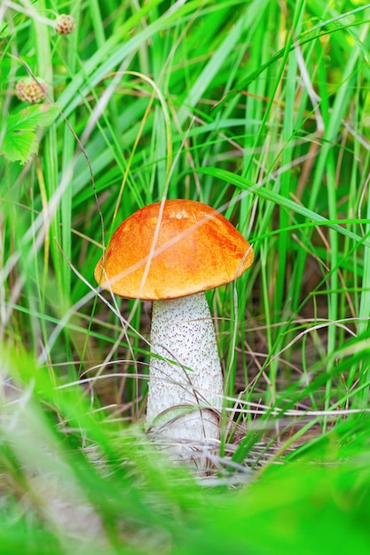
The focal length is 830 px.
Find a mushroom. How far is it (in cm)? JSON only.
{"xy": [178, 311], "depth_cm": 43.4}
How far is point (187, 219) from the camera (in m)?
0.408
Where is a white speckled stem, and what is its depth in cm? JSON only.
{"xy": [180, 381], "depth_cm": 44.0}
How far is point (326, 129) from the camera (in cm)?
49.0
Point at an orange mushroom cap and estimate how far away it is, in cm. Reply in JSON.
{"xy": [172, 252], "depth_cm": 39.8}
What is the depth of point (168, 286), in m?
0.395
